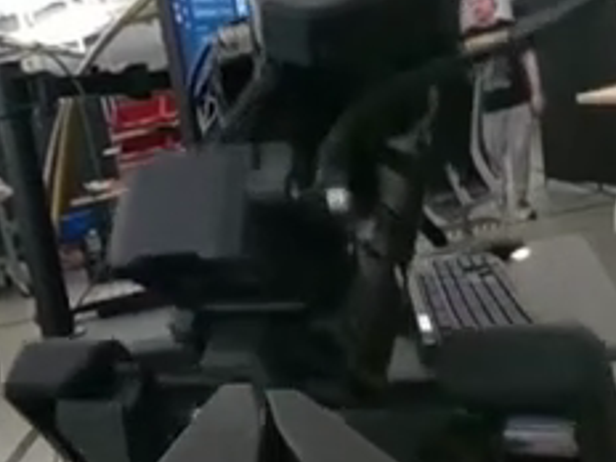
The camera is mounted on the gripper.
<question>checking depth order, the spot at pixel column 489, row 396 or the spot at pixel column 402, row 373 nearer the camera?</question>
<answer>spot at pixel column 489, row 396</answer>
<question>Please give distance of the spot at pixel column 489, row 396 from the spot at pixel column 402, row 373. In metres, please. Digits only.</question>
<answer>0.045</answer>
<question>Would you say the spot at pixel column 1, row 423 or the spot at pixel column 367, row 245 is farther from the camera?</question>
<answer>spot at pixel column 1, row 423</answer>
<question>How far is the spot at pixel column 458, row 362 from me, looking through this camera (metres)? Digits only.</question>
<answer>0.219</answer>
<question>In the actual world, the spot at pixel column 1, row 423 is how far from the spot at pixel column 458, row 362 (metres)? Digits only.</question>
<answer>3.970</answer>
